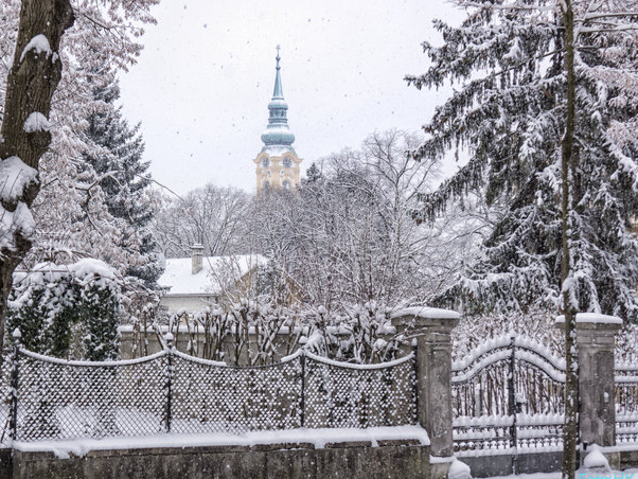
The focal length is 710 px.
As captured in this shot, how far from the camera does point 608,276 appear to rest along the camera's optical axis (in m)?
15.8

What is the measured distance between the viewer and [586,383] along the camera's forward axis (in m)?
9.38

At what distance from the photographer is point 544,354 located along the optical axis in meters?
9.31

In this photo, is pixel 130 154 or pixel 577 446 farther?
pixel 130 154

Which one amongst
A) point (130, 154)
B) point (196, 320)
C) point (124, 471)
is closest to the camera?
point (124, 471)

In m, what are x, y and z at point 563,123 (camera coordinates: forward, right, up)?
(16.00, 5.52, 2.62)

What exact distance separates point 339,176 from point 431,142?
19.7m

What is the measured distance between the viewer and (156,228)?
46.9 meters

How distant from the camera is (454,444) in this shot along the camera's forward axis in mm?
8731

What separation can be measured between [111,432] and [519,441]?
5054mm

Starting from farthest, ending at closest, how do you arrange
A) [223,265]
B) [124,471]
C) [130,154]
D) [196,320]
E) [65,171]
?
[130,154], [223,265], [65,171], [196,320], [124,471]

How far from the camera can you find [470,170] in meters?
17.2

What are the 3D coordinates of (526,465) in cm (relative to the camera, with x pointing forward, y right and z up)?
(897, 263, -287)

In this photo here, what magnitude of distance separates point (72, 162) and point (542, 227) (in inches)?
417

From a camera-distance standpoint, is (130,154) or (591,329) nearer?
(591,329)

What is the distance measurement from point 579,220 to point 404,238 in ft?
15.7

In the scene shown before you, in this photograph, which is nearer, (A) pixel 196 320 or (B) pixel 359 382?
(B) pixel 359 382

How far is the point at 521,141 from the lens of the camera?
1648 cm

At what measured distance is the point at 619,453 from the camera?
9.30 metres

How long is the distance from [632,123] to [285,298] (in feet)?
25.8

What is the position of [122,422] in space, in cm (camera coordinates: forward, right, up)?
(779, -217, -202)

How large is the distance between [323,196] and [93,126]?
14180 millimetres

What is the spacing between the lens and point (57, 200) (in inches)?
602
